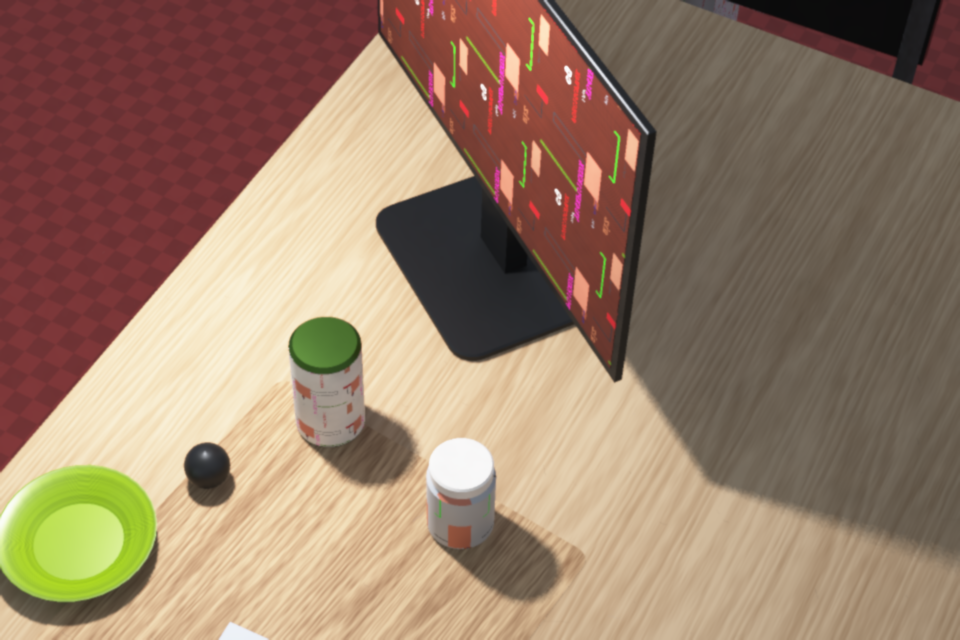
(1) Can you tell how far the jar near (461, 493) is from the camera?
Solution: 1.53m.
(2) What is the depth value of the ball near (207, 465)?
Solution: 1.61m.
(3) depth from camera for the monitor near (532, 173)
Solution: 1.60m.
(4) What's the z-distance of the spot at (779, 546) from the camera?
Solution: 1.61m.
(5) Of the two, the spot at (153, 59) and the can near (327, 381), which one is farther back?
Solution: The spot at (153, 59).
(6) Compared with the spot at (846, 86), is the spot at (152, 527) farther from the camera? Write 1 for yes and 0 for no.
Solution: 0
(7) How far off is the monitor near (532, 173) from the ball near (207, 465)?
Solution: 0.40m.
